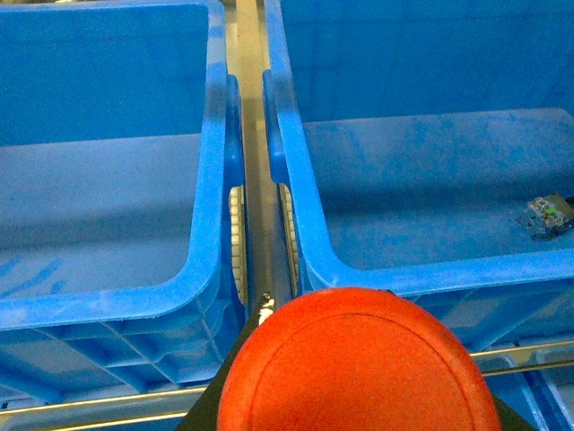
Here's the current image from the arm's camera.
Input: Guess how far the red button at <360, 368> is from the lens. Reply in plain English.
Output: In camera coordinates, the red button at <360, 368> has a depth of 6.1 cm.
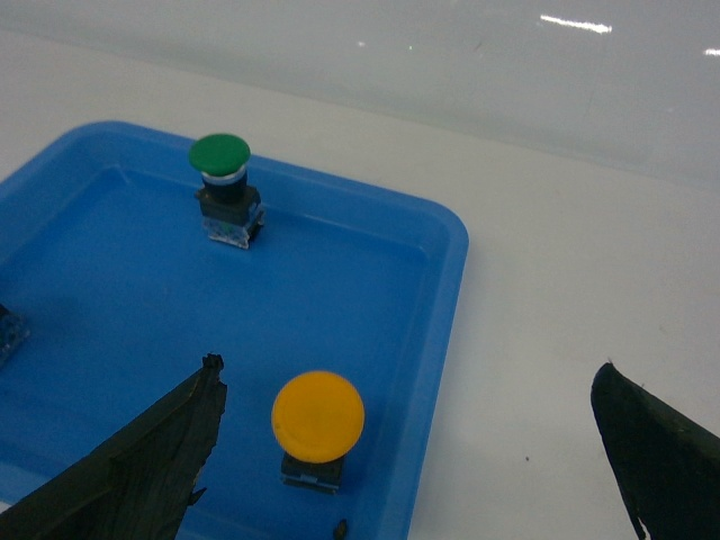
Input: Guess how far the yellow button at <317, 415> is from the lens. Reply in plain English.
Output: In camera coordinates, the yellow button at <317, 415> has a depth of 18.3 cm.
